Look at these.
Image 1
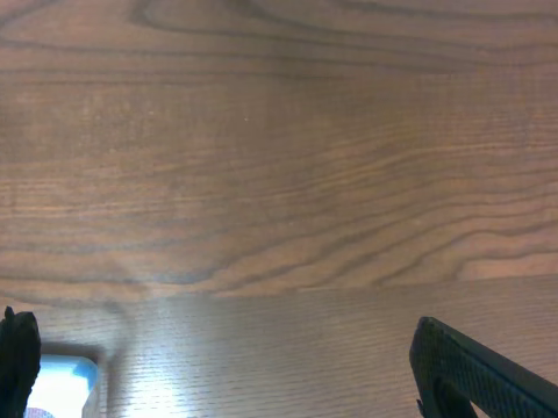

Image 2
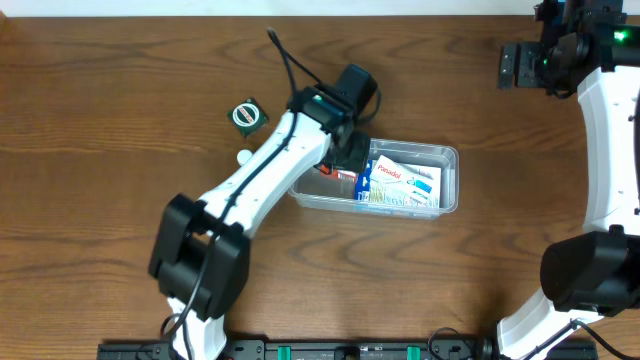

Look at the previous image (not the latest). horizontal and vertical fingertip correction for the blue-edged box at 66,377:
Left 4.9 inches / down 6.7 inches
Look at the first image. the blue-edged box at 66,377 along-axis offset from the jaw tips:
5.4 inches
